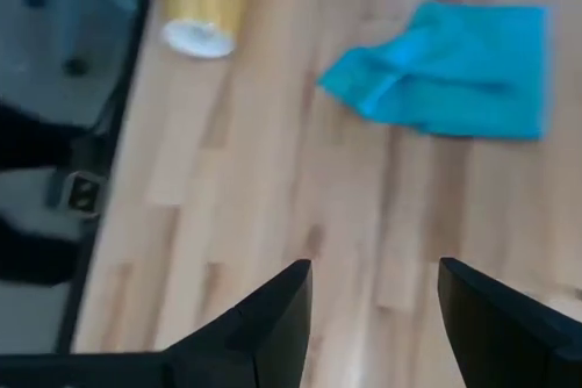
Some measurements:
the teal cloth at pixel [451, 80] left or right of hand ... right
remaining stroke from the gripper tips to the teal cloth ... 13 inches
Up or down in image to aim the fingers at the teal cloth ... up
